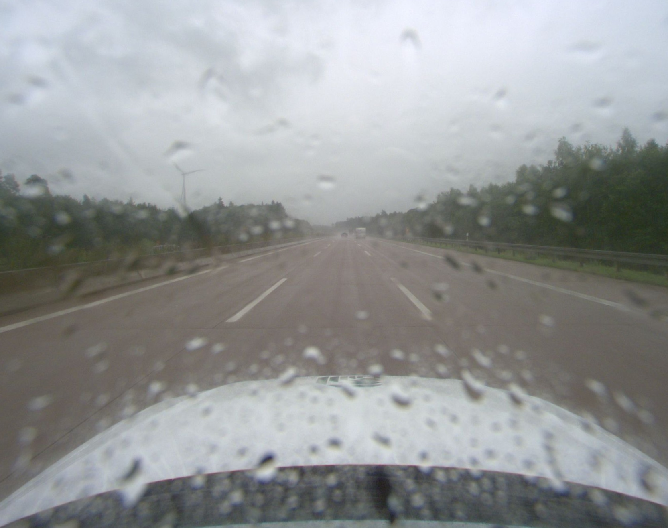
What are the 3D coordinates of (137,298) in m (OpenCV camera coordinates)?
(-4.75, 0.79, 9.61)

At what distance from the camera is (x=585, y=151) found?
39.2 m

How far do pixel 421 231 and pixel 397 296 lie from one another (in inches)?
2046

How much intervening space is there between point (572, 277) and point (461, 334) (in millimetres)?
7962

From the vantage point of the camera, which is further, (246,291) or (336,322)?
(246,291)

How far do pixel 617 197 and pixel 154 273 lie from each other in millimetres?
37478

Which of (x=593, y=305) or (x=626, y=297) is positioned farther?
(x=626, y=297)

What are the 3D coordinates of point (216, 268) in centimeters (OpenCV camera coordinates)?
(-507, 13, 1704)

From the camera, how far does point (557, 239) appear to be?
42442 mm

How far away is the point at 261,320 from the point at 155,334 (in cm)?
164

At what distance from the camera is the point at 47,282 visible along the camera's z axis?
29.8 ft

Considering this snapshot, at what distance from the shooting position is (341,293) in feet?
31.0

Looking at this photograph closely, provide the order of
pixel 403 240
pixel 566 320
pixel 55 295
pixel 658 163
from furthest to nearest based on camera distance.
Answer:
pixel 403 240
pixel 658 163
pixel 55 295
pixel 566 320

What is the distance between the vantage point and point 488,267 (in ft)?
49.7

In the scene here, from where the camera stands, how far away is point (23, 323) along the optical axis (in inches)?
275

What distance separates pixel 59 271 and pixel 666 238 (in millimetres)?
39528

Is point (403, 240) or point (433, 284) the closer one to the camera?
point (433, 284)

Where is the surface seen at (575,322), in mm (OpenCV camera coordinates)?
(3855, 907, 6246)

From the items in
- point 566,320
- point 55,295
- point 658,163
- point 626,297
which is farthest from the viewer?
point 658,163

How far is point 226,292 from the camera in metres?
10.1

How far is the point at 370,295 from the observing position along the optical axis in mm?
9085

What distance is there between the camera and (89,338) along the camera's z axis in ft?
19.5

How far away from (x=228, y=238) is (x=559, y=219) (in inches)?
1411
